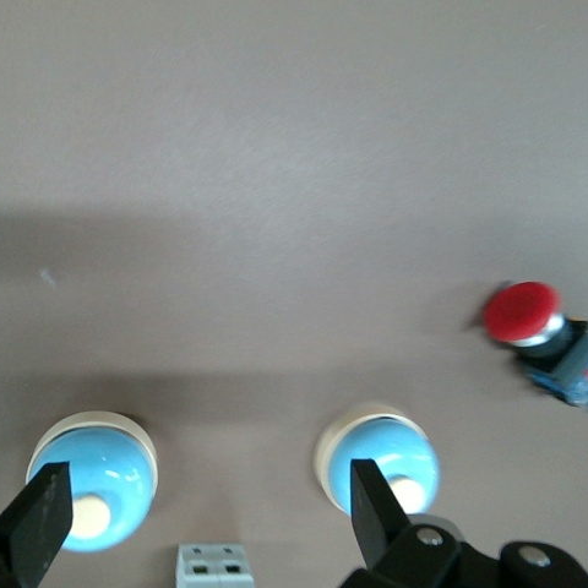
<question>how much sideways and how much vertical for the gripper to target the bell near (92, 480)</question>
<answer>5.4 cm left, then 2.6 cm down</answer>
